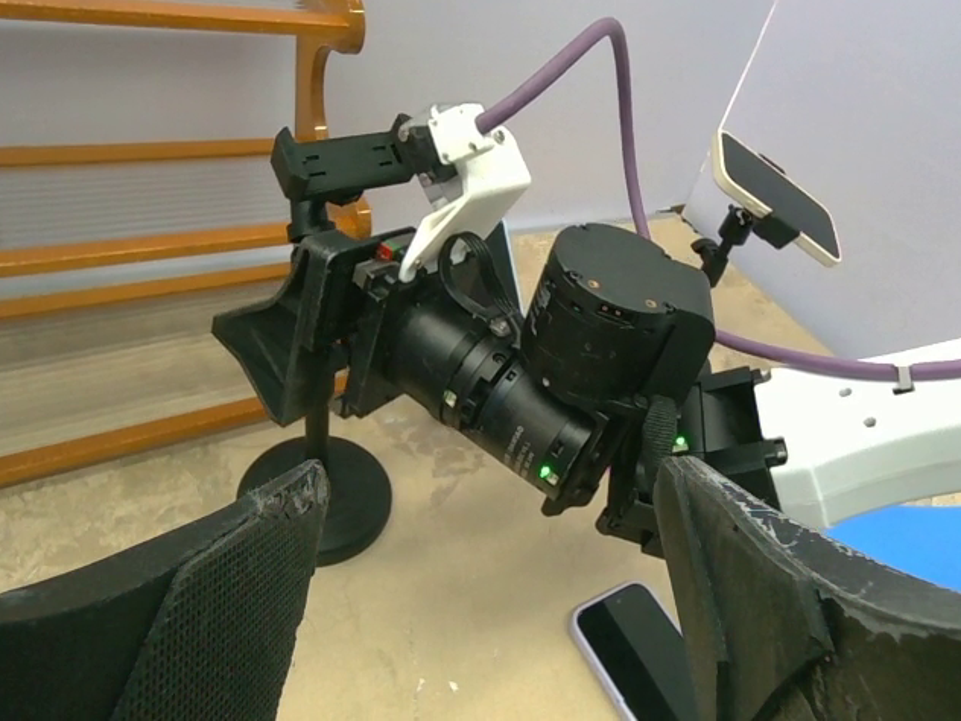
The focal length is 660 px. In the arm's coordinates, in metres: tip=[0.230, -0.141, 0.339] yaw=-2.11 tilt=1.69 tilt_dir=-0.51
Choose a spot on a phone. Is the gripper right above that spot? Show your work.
Phone: pixel (625, 633)
Where the gripper would land: below the picture
Gap right in the picture ≈ 0.152 m
Gap up in the picture ≈ 0.136 m
Picture right, in the arm's axes = (cos(yaw), sin(yaw)) = (cos(-2.11), sin(-2.11)) = (-0.513, -0.858)
Picture up, in the arm's axes = (-sin(yaw), cos(yaw)) = (0.858, -0.513)
Move = gap right * picture right + gap up * picture up = 0.152 * (-0.513, -0.858) + 0.136 * (0.858, -0.513) = (0.039, -0.200) m
New position = tip + move = (0.230, -0.141) + (0.039, -0.200) = (0.269, -0.341) m
Length of the move = sqrt(0.039^2 + (-0.200)^2) = 0.204 m
Lined up (within 0.02 m)? 0.204 >= 0.02, so no
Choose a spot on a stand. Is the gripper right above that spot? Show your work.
Stand: pixel (356, 519)
Where the gripper would land: below the picture
Gap right in the picture ≈ -0.054 m
Gap up in the picture ≈ 0.194 m
Picture right, in the arm's axes = (cos(yaw), sin(yaw)) = (cos(-2.11), sin(-2.11)) = (-0.513, -0.858)
Picture up, in the arm's axes = (-sin(yaw), cos(yaw)) = (0.858, -0.513)
Move = gap right * picture right + gap up * picture up = -0.054 * (-0.513, -0.858) + 0.194 * (0.858, -0.513) = (0.194, -0.053) m
New position = tip + move = (0.230, -0.141) + (0.194, -0.053) = (0.424, -0.194) m
Length of the move = sqrt(0.194^2 + (-0.053)^2) = 0.201 m
Lined up (within 0.02 m)? 0.201 >= 0.02, so no
